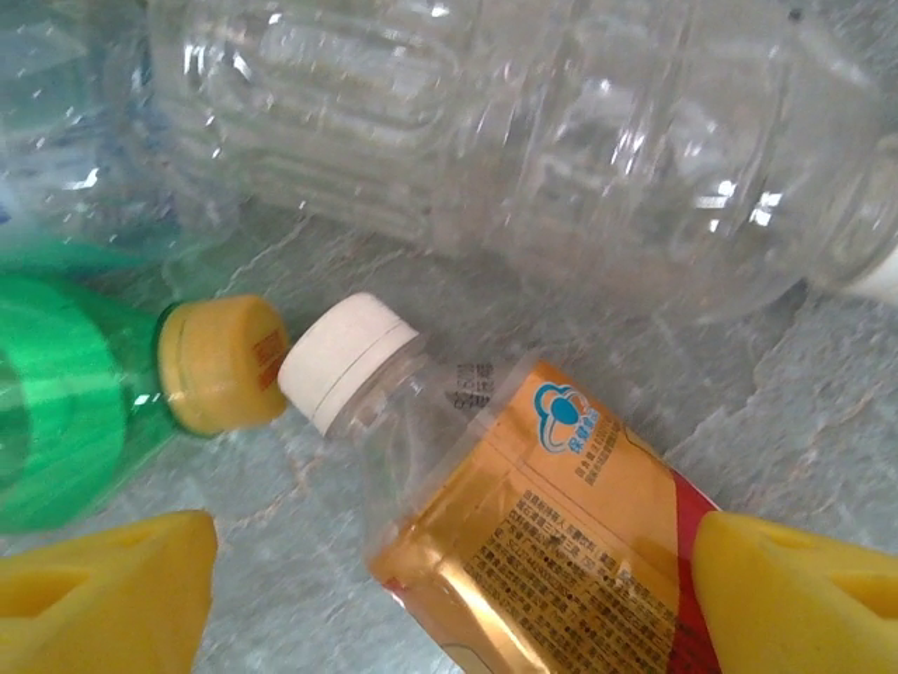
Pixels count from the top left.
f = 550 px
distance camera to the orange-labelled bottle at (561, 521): 93 mm
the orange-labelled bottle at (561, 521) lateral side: Right
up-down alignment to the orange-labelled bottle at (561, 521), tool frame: Up 3 mm
